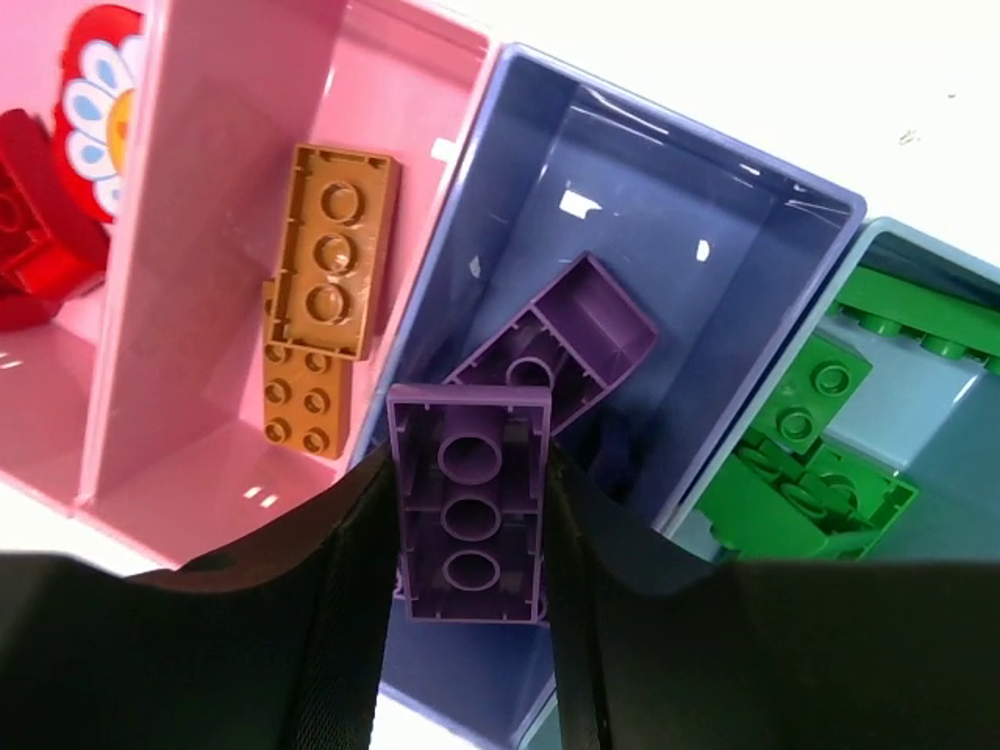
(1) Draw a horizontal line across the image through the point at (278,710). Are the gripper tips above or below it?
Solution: In the image, the gripper tips are above the point at (278,710).
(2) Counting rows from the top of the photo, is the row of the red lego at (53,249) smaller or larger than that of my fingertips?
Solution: The row number is smaller for the red lego at (53,249).
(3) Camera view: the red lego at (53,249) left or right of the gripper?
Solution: Left, that's it.
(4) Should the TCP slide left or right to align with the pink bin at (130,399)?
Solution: Left, no doubt.
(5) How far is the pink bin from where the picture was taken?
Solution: The pink bin sits about 179 mm away.
